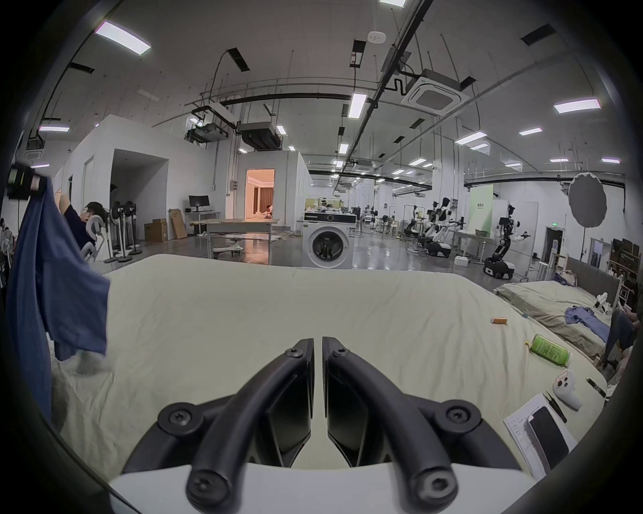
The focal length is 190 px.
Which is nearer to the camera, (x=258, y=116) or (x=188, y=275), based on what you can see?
(x=188, y=275)

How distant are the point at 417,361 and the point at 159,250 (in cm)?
478.1

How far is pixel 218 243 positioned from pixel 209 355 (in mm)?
4995

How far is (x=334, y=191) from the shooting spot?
26.209ft

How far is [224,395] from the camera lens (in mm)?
242

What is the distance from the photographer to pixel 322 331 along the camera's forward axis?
461mm

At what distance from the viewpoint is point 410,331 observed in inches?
18.03

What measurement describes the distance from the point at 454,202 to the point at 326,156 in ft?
20.39

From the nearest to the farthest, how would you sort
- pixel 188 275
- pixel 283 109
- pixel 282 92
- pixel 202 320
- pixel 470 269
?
pixel 202 320, pixel 188 275, pixel 470 269, pixel 282 92, pixel 283 109

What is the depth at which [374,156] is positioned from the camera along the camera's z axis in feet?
27.62

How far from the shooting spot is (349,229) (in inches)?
80.90

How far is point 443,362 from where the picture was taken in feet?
1.08

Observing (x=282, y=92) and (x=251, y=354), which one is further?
(x=282, y=92)

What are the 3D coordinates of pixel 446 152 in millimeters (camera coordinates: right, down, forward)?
(4636, -3895, 5353)

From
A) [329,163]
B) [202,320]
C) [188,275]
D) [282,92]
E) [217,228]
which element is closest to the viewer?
[202,320]

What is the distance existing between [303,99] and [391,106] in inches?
130.16

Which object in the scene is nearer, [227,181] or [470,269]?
[470,269]

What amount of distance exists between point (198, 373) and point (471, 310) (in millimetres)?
847

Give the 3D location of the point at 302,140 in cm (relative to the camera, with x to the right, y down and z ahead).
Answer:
(-98.0, -591.3, 838.6)

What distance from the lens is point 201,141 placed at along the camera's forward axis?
4.92 meters

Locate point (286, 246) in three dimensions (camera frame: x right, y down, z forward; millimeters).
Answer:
(-853, -260, 4550)

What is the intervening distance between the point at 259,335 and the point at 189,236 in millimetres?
6142

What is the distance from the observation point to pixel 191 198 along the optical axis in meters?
4.63
